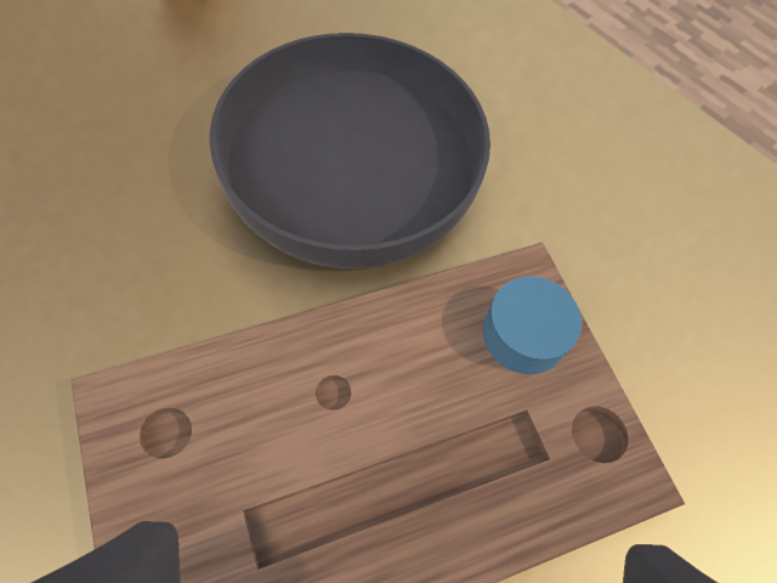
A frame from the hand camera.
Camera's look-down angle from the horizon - 63 deg
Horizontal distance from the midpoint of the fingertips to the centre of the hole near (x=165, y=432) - 7 cm
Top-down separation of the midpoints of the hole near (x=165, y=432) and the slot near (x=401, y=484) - 7 cm
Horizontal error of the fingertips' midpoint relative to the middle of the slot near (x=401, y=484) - 3 cm
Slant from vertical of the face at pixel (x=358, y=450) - 90 deg
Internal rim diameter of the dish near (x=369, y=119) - 9 cm
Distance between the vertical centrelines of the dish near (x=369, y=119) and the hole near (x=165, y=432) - 12 cm
